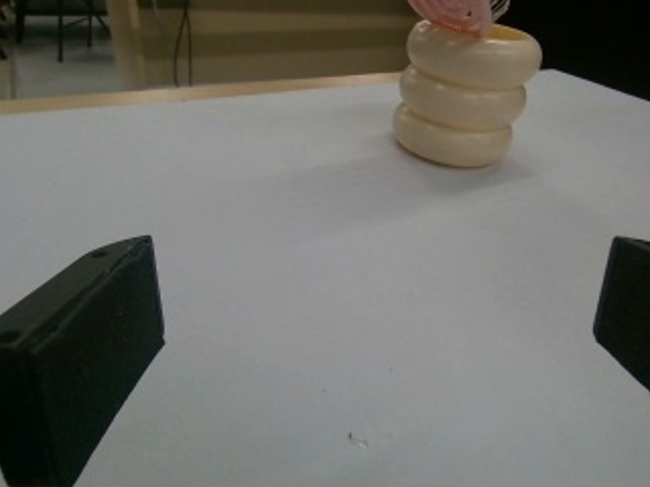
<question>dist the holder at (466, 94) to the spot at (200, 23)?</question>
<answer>I get 1.416 meters.</answer>
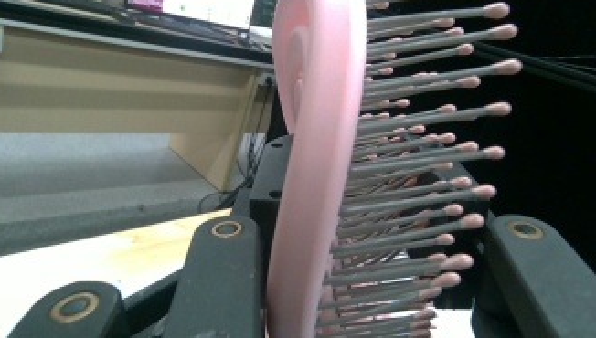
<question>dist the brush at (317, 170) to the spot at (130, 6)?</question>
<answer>I get 1.927 meters.</answer>
